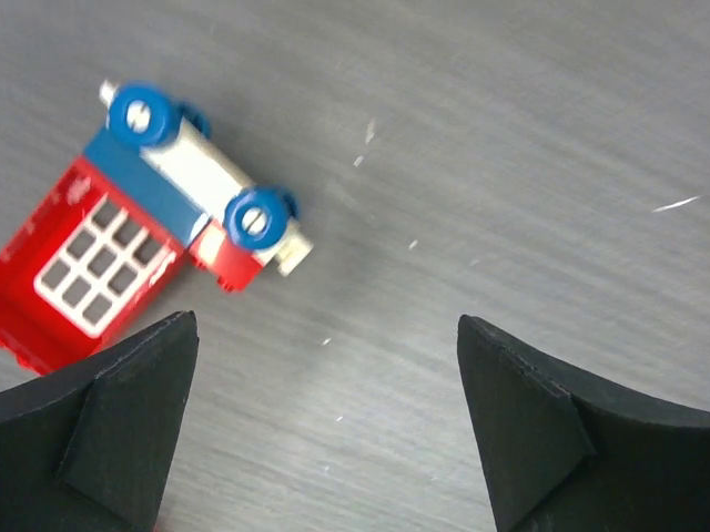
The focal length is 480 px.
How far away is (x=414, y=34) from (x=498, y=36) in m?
0.05

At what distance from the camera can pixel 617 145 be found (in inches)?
11.13

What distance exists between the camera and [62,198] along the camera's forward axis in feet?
0.73

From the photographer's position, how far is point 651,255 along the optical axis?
0.29 meters

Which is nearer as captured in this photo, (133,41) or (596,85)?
(133,41)

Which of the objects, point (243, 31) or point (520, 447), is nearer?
point (520, 447)

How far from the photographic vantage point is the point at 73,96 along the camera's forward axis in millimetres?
246

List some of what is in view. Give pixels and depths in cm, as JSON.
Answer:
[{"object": "bare table", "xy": [529, 165], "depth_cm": 27.7}]

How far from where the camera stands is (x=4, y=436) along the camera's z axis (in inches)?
2.38

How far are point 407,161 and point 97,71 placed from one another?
0.17 meters

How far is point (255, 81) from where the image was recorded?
25.7 centimetres

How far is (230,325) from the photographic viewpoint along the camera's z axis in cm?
26.2

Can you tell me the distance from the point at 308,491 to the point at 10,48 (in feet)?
0.95

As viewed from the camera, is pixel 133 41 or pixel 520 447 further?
pixel 133 41

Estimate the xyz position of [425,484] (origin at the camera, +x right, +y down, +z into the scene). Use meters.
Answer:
(0.041, 0.128, 0.281)

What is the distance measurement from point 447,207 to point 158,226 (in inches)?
6.07

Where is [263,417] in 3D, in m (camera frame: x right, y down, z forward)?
(-0.052, 0.085, 0.267)

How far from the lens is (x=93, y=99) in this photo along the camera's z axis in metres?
0.25
